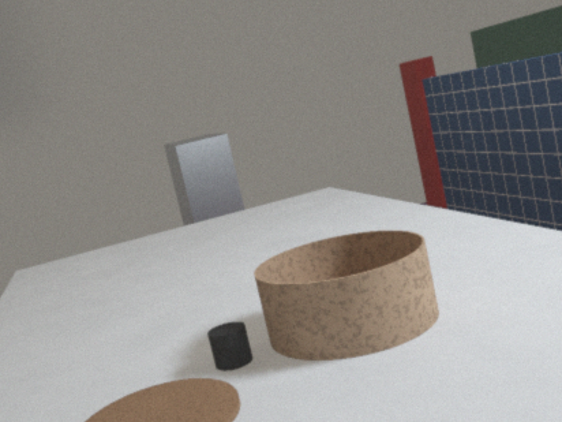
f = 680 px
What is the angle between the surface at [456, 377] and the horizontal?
~0 deg
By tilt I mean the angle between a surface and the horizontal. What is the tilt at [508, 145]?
~90 deg
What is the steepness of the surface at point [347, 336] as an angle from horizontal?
~90 deg
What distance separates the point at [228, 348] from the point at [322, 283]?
~3.1 inches
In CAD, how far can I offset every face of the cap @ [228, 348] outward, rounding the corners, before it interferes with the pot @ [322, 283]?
~0.6 inches
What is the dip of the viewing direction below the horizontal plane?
~9 deg
